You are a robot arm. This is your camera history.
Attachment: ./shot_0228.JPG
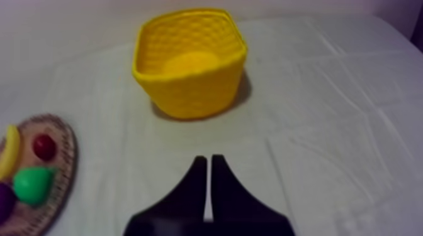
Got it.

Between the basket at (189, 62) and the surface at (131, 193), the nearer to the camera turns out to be the surface at (131, 193).
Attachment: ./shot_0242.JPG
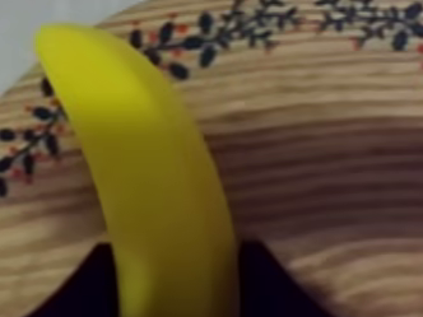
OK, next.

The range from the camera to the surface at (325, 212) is 15 cm.
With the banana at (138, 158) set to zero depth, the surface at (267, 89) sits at 3 cm.
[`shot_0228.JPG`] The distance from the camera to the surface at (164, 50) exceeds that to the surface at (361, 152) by 17 cm.
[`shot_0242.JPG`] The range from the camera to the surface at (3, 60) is 19 cm.
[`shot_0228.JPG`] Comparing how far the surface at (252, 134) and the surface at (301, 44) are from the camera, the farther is the surface at (301, 44).
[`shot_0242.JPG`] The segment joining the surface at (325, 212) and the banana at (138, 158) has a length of 6 cm.
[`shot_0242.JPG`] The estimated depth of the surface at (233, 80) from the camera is 16 cm.
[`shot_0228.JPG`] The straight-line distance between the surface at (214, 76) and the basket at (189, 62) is 20 cm.
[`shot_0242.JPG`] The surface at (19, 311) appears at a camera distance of 16 cm.
